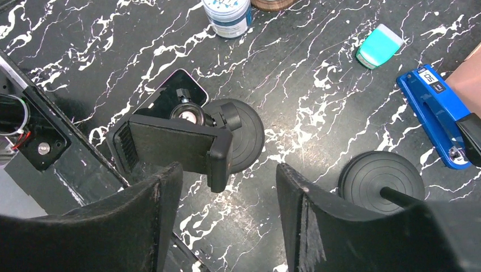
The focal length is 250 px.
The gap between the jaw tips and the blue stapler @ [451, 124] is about 31.7 cm.
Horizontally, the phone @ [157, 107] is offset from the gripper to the left.
